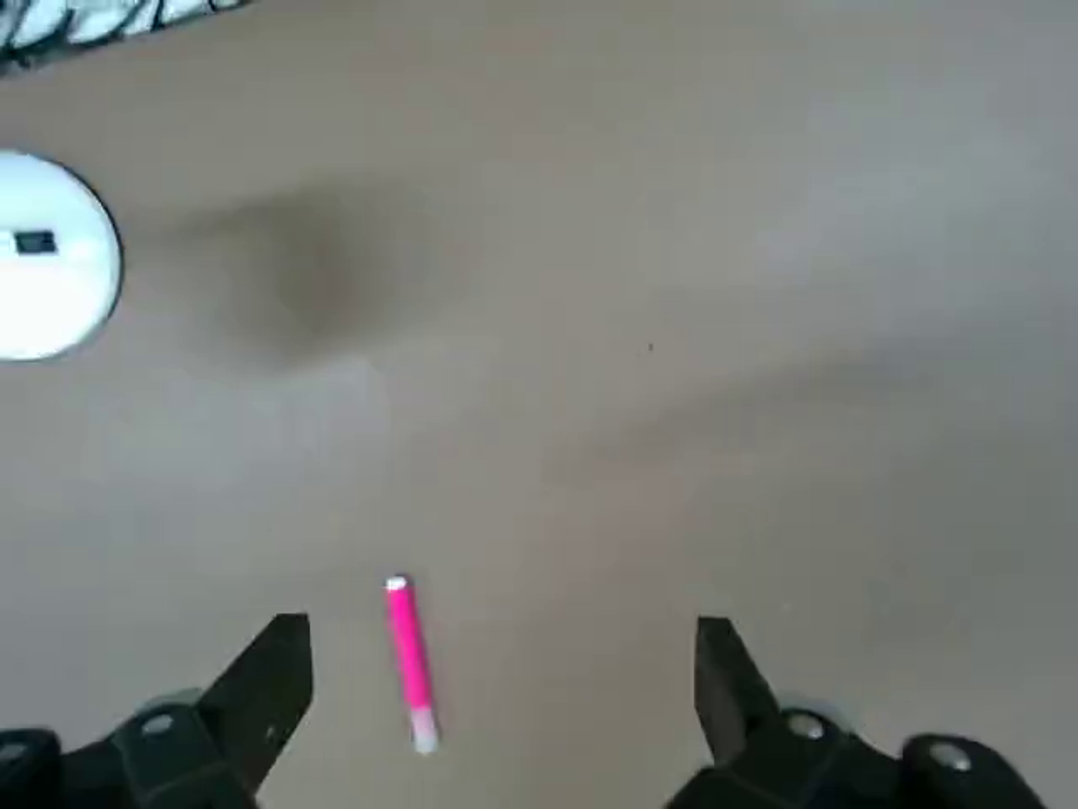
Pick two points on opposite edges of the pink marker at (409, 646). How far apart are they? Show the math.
Physical size ≈ 13.9 cm
Opposite edges: (397, 575), (429, 754)
Apparent size = √((429 − 397)² + (754 − 575)²) = 182 px
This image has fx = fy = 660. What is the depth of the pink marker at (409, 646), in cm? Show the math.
Distance from the camera = focal length × physical size ÷ apparent size = 660 × 13.9 ÷ 182 = 50.4 cm
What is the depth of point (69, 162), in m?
0.450
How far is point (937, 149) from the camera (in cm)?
44.9
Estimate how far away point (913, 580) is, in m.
0.479
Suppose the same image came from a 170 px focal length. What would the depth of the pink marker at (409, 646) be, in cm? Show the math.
Distance from the camera = focal length × physical size ÷ apparent size = 170 × 13.9 ÷ 182 = 13.0 cm
